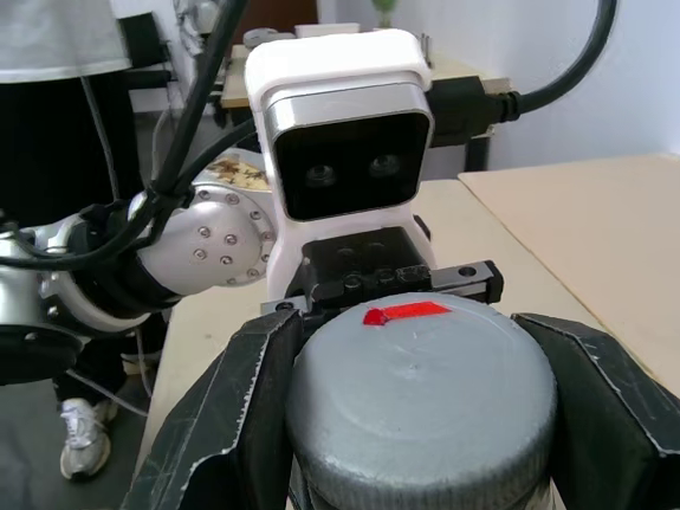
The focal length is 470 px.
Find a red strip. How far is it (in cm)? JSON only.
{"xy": [376, 316], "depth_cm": 9.9}
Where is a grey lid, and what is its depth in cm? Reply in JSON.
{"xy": [421, 417], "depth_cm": 7.4}
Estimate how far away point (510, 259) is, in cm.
50.9
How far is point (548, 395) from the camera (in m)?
0.08
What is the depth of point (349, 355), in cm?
8.7
